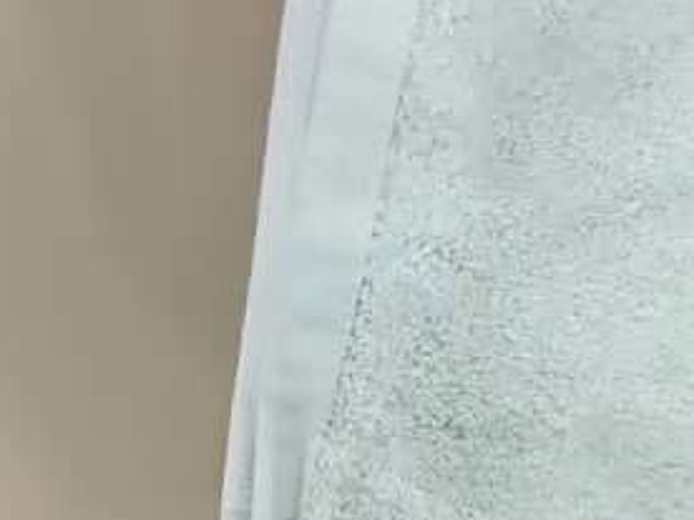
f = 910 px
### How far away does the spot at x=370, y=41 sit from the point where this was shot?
19.0 centimeters

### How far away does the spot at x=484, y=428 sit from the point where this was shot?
20.7 centimeters

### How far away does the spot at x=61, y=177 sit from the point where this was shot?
21.0 centimeters

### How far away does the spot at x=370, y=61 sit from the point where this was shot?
19.1 centimeters

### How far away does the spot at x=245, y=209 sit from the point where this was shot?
20.4 centimeters

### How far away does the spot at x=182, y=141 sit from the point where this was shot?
20.3 centimeters

